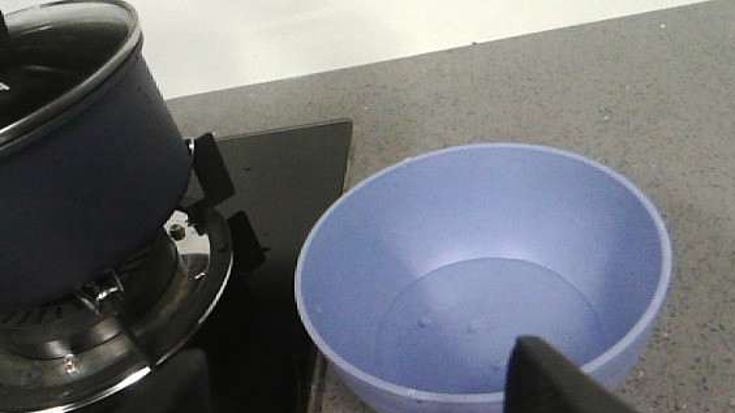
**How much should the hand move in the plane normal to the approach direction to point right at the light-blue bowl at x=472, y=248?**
Right 2.4 inches; down 2.4 inches.

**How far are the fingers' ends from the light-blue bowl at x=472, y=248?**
~8.8 inches.

